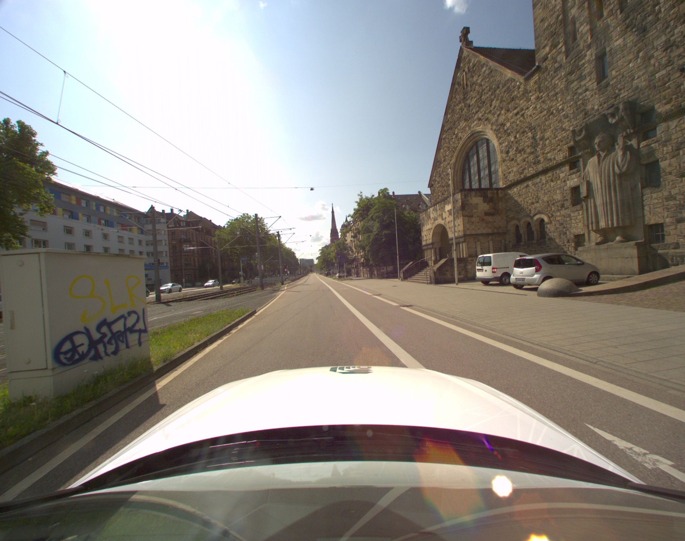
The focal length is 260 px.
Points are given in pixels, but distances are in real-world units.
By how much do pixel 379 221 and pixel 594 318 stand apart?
27.9m

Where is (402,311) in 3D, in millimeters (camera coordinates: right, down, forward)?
(2019, 1538, 9311)

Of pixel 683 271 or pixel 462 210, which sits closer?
pixel 683 271

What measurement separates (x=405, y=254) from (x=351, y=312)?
25.1 meters

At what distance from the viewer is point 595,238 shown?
1366cm

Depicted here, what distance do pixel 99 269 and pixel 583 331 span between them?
8.69 metres

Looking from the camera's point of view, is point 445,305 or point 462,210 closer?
point 445,305

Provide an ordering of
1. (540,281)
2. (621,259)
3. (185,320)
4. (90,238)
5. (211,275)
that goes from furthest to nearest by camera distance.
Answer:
1. (211,275)
2. (90,238)
3. (621,259)
4. (540,281)
5. (185,320)

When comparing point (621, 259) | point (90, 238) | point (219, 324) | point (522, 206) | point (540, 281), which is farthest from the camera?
point (90, 238)

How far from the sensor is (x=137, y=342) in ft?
14.1

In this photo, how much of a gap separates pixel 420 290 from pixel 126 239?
6923 centimetres

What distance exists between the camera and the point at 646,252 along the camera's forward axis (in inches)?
452

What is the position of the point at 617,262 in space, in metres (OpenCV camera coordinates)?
(12.89, -0.32, 12.24)

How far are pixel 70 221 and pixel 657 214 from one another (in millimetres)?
70295

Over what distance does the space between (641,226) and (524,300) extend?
8032 mm

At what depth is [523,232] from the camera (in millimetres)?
18285

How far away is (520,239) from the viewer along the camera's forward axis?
19.1 meters

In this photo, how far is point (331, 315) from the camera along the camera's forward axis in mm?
9067

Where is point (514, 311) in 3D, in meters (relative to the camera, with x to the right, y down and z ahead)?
(5.03, 1.26, 7.72)

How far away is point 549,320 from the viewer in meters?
6.30

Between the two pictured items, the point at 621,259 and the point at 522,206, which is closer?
the point at 621,259

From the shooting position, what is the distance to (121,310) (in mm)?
4020

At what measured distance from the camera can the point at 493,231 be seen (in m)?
19.4
